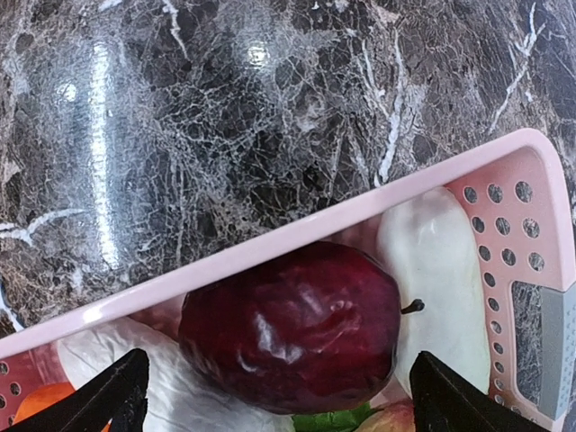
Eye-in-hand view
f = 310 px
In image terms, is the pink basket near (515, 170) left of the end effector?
No.
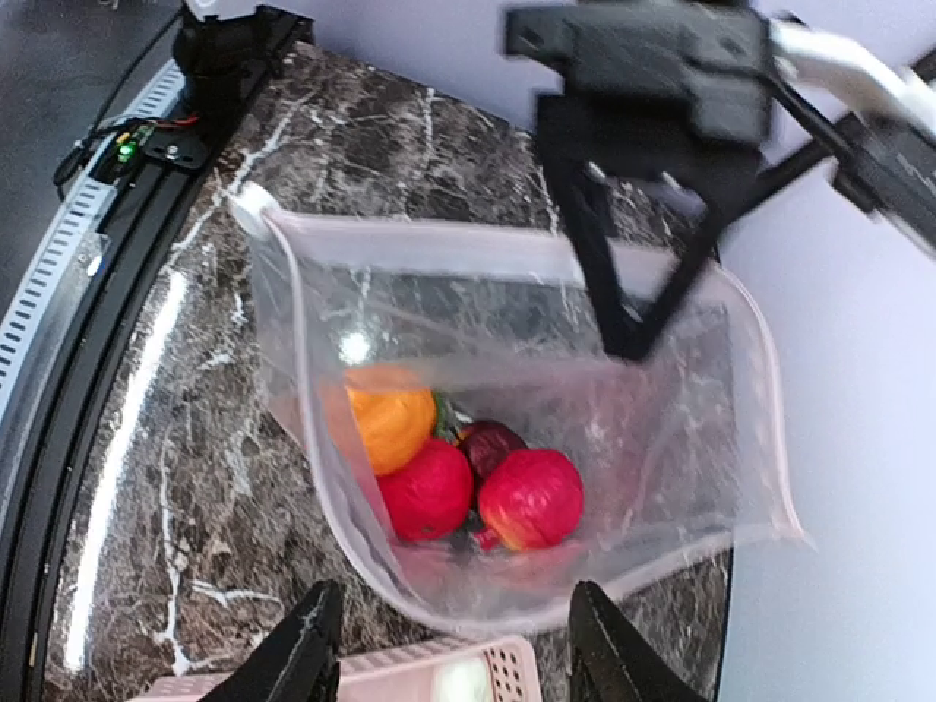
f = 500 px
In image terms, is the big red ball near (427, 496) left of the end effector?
Yes.
